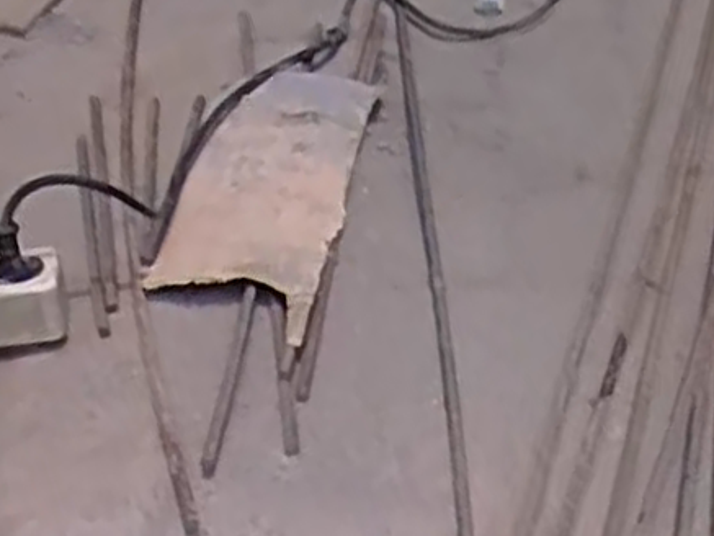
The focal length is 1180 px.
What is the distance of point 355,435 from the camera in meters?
0.691

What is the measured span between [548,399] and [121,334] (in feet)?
0.911

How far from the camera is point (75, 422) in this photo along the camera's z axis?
71.2 centimetres

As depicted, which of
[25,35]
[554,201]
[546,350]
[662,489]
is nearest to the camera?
[662,489]

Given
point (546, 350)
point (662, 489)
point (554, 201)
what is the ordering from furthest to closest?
1. point (554, 201)
2. point (546, 350)
3. point (662, 489)

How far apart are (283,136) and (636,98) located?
283 millimetres

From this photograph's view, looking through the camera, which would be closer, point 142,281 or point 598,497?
point 598,497

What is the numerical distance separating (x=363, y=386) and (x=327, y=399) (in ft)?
0.076

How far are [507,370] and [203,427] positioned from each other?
0.186 m

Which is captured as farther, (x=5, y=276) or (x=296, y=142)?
(x=296, y=142)

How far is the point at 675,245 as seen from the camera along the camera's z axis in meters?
0.790

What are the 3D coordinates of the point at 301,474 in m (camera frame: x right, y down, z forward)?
(-0.032, 0.118, 0.672)

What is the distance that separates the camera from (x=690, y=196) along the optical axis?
83.2 cm

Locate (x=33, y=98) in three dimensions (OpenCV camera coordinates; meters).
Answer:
(-0.265, -0.139, 0.991)

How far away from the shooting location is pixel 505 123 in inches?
36.63

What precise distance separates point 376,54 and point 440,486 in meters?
0.435

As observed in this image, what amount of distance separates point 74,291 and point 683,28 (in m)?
0.551

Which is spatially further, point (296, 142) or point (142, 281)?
point (296, 142)

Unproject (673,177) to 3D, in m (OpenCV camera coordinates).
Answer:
(0.232, -0.066, 0.849)

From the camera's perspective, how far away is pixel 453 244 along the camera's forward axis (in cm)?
80.8

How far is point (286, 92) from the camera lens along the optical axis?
3.042 feet

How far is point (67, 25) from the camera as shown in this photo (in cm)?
99.8

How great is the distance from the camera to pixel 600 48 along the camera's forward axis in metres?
0.987
